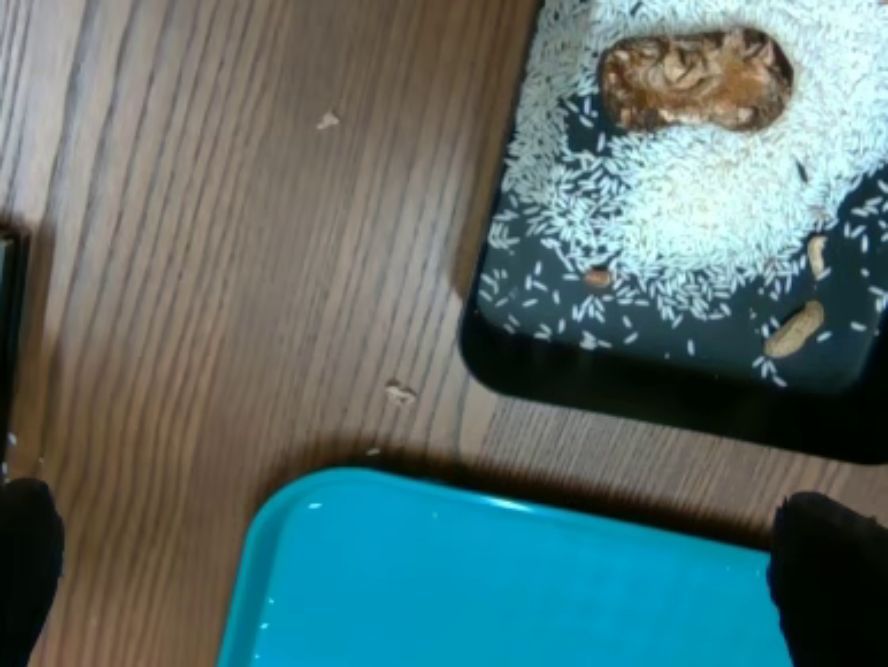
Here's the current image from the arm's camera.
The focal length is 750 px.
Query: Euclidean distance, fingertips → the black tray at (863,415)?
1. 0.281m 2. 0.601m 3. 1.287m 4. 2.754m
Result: 1
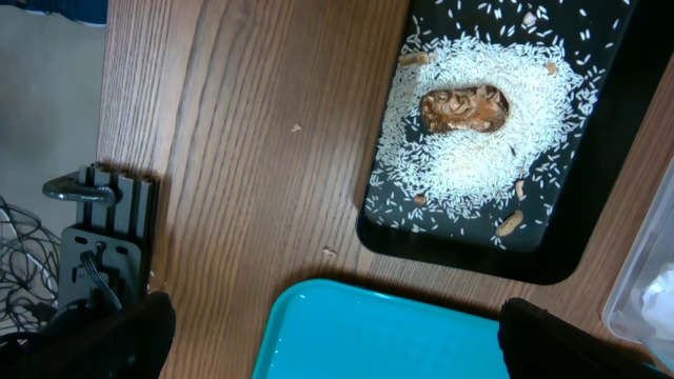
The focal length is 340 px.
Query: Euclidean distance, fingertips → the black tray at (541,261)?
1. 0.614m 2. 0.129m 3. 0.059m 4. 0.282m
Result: 4
